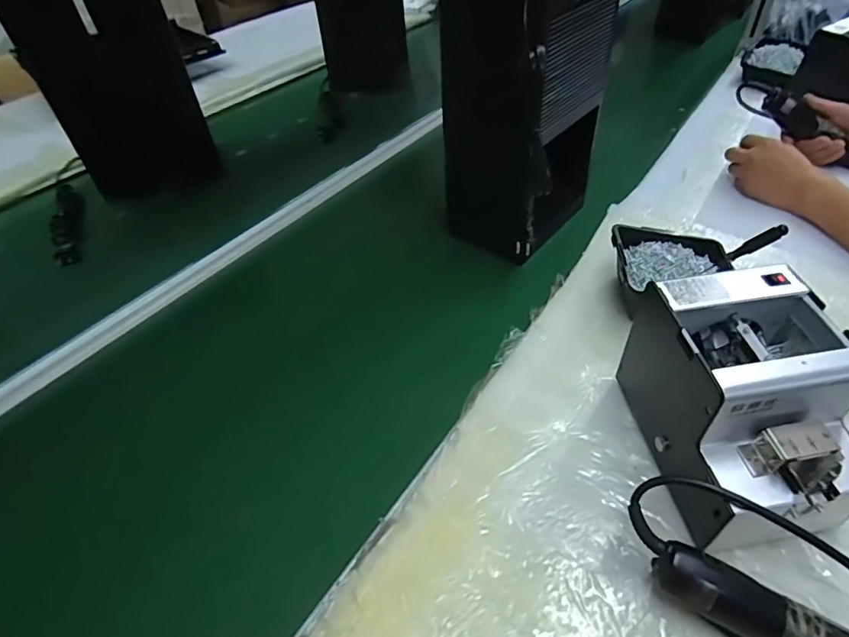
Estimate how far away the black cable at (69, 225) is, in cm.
77.7
